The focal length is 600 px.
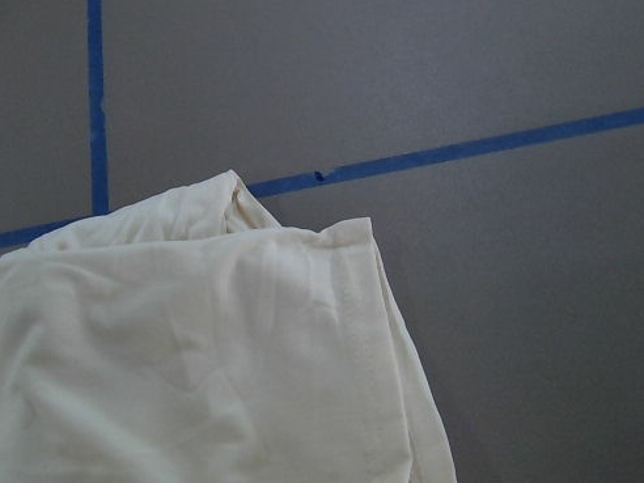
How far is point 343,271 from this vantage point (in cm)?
30.9

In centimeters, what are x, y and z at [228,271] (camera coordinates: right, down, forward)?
(-4.6, 1.5, 29.7)

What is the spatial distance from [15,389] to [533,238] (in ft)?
0.879

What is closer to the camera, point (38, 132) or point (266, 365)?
point (266, 365)

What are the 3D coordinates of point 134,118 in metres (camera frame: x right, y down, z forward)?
(-0.117, -0.077, 0.375)

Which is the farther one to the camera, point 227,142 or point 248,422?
point 227,142

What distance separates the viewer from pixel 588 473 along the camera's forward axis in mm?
265

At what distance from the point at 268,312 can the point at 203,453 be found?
72mm

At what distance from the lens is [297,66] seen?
384 millimetres

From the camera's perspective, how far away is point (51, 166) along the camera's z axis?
1.188ft

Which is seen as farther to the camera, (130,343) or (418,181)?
(418,181)

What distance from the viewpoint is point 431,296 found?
30.7cm

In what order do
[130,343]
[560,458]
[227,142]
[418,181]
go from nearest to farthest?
[560,458]
[130,343]
[418,181]
[227,142]

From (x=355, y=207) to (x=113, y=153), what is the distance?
5.98 inches

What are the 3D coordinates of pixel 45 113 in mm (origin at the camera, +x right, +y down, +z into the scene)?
(-177, -82, 382)

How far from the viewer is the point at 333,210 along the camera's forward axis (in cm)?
33.5

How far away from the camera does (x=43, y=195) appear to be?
0.353 metres

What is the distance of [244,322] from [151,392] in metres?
0.054

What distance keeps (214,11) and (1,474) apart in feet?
1.014

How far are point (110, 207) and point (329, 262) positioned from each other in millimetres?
135

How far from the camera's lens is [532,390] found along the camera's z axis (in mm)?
282

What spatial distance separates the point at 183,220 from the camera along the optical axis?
317 millimetres

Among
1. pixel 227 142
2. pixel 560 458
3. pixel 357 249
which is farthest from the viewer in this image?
pixel 227 142
